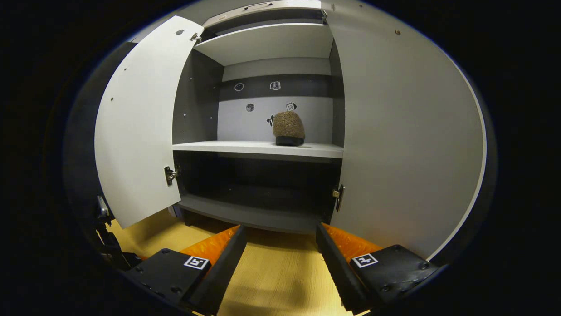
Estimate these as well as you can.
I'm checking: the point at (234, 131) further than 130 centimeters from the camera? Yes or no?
No.

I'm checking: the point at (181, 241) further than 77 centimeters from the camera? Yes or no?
No.

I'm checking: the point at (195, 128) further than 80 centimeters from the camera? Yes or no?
No.

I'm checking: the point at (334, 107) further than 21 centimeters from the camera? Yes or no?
Yes.

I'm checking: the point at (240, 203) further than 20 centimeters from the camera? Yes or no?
Yes.

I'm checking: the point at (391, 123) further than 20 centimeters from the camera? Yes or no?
No.

